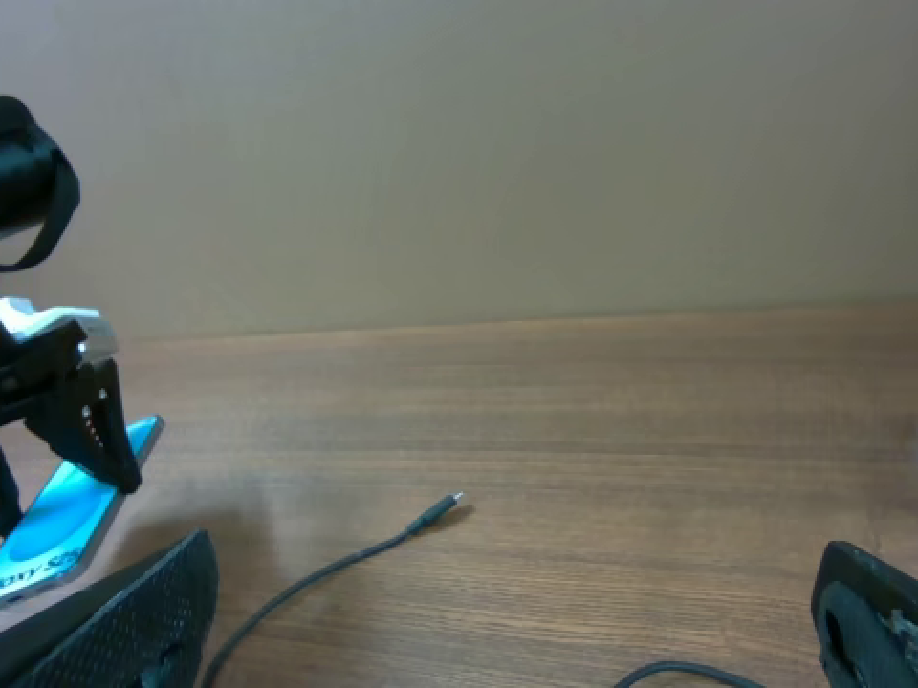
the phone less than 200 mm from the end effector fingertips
no
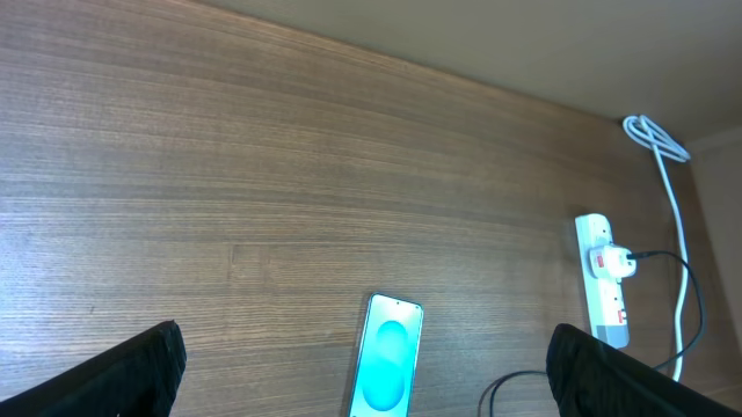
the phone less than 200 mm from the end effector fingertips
no
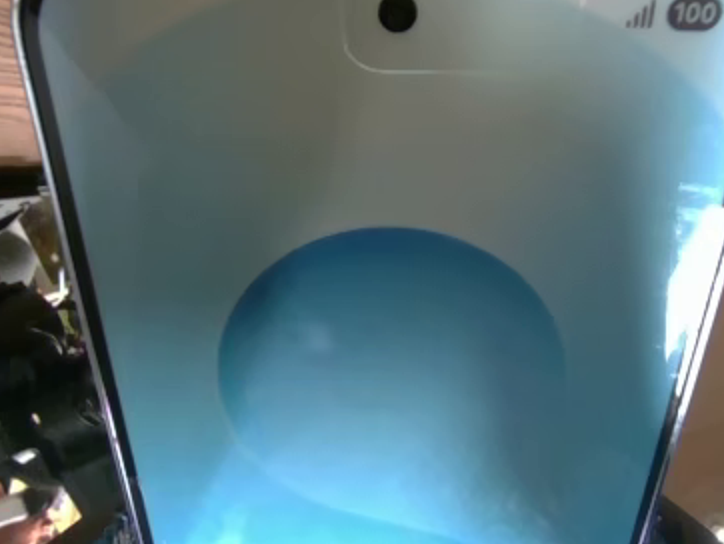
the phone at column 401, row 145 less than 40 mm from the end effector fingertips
no
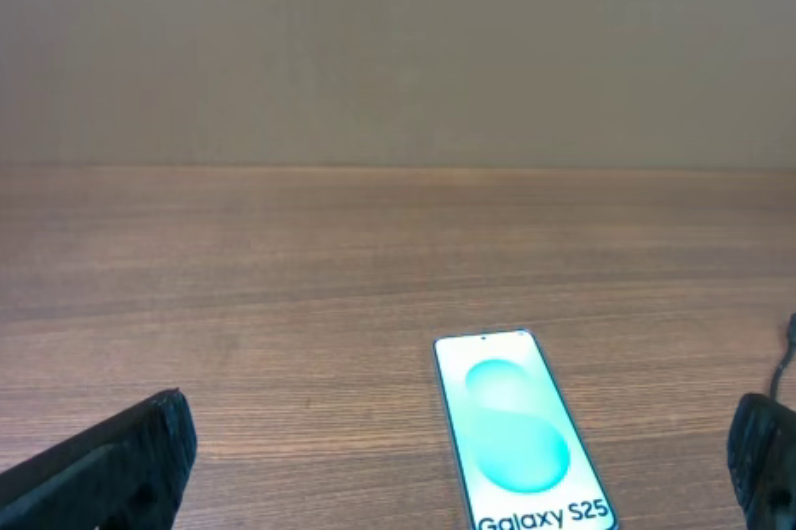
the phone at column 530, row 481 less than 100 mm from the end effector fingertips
no
